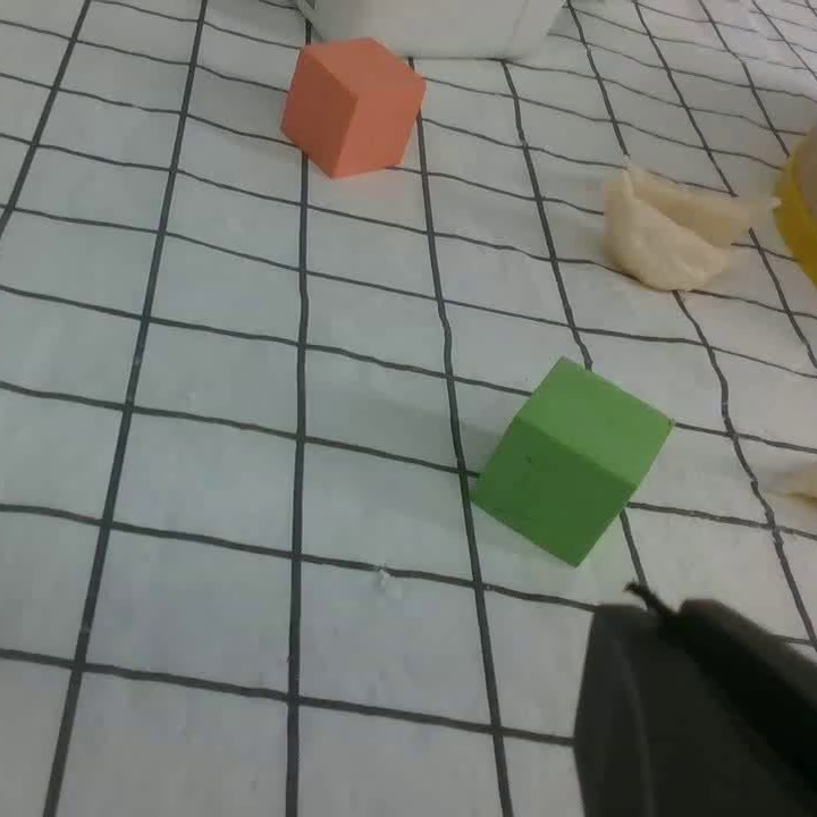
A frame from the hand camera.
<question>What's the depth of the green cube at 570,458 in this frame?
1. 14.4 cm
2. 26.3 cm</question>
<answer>2. 26.3 cm</answer>
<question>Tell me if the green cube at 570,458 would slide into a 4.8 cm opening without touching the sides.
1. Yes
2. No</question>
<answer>1. Yes</answer>
